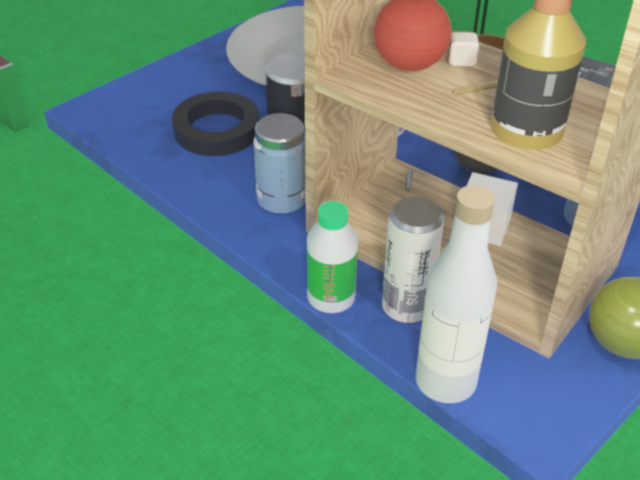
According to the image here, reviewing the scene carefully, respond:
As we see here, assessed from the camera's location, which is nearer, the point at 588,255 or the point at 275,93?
the point at 588,255

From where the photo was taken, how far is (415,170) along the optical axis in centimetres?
108.0

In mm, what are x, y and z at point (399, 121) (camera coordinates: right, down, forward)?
(75, -112, 825)

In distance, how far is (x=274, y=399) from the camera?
197.0cm

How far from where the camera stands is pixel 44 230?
2.39 meters

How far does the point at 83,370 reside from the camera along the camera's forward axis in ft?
6.65

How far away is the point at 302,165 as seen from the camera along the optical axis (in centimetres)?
99.8

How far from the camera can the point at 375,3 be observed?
2.948 feet

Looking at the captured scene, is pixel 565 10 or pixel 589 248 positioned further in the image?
pixel 589 248

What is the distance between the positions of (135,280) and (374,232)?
136.9 centimetres

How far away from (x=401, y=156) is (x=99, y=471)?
108.6 centimetres

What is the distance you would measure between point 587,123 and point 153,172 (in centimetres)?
53.9

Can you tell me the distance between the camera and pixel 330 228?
852 mm

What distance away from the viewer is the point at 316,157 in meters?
0.93

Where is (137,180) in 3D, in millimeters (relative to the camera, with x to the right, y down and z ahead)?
(-227, -74, 1082)

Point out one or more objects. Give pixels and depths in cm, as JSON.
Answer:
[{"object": "charger", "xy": [463, 49], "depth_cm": 87.2}, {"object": "jar", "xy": [280, 163], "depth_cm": 97.8}]

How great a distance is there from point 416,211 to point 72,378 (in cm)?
139.6

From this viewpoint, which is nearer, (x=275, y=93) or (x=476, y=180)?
(x=476, y=180)
